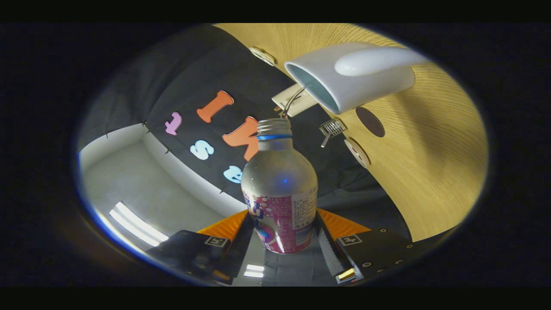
What's the straight distance from the point at x=326, y=189 over to the bottle at x=279, y=189? Report lengths in millimetres. Use a full sentence.
As the crow flies, the point at x=326, y=189 to the bottle at x=279, y=189 is 1386 millimeters.
Tell which is farther away: the bottle at x=279, y=189 or the point at x=209, y=75. Use a full sentence.
Looking at the bottle at x=279, y=189 and the point at x=209, y=75, the one further back is the point at x=209, y=75.
What depth does the camera see the point at x=205, y=185 at? Report lengths in millimetres. Use a full sentence.
The point at x=205, y=185 lies at roughly 1419 millimeters from the camera.
Length of the straight line joining the point at x=345, y=206 and the point at x=344, y=204? Report lengths in millimetres. Use a full sentence.
Taking depth into account, the point at x=345, y=206 and the point at x=344, y=204 are 36 millimeters apart.
Compute the depth of the point at x=326, y=189 in camera coordinates. Report lengths in millimetres. Use a full sentence.
The distance between the lens and the point at x=326, y=189 is 1351 millimeters.
Depth to the point at x=235, y=120, please. Report lengths in millimetres. Use a full sentence.
The point at x=235, y=120 has a depth from the camera of 887 millimeters.
Between the point at x=262, y=88 and the point at x=344, y=204, which is nearer the lens? Use a full sentence.
Looking at the point at x=344, y=204 and the point at x=262, y=88, the camera sits closer to the point at x=262, y=88.
How long would a straight line from the point at x=209, y=75 to the point at x=205, y=185 be? Report lengths in millimetres. Use a full sentence.
As the crow flies, the point at x=209, y=75 to the point at x=205, y=185 is 1272 millimeters.
